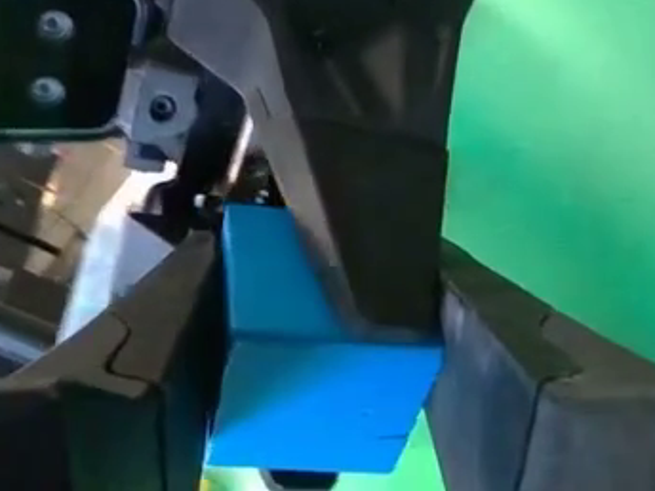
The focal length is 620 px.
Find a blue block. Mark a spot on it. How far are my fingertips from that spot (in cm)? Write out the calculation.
Where the fingertips would meet: at (314, 266), depth ~ 11.0 cm
Blue block: at (322, 396), depth ~ 8.9 cm
Ahead = object depth - fingertip depth = 8.9 - 11.0 = -2.1 cm
Right of the fingertips ~ -0.1 cm
Down from the fingertips ~ 1.5 cm
Distance = sqrt(ahead**2 + right**2 + down**2) = sqrt((-2.1)**2 + (-0.1)**2 + 1.5**2) = 2.6 cm
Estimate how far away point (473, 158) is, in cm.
35.9
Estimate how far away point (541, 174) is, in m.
0.311
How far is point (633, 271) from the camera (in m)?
0.247
